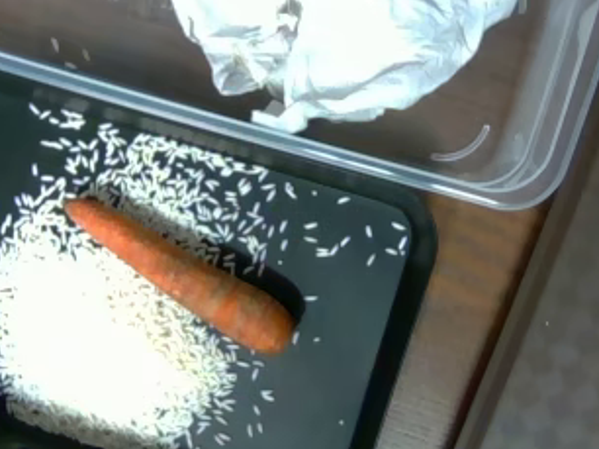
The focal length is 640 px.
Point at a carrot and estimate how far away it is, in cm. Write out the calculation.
Pixel: (224, 300)
Edge pixels: (70, 216), (289, 338)
Apparent size = √((289 - 70)² + (338 - 216)²) = 251 px
Physical size ≈ 12.6 cm
Distance from the camera = focal length · physical size / apparent size = 640 · 12.6 / 251 = 32.1 cm
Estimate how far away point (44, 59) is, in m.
0.328
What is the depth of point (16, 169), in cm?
33.1
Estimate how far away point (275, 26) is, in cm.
28.3
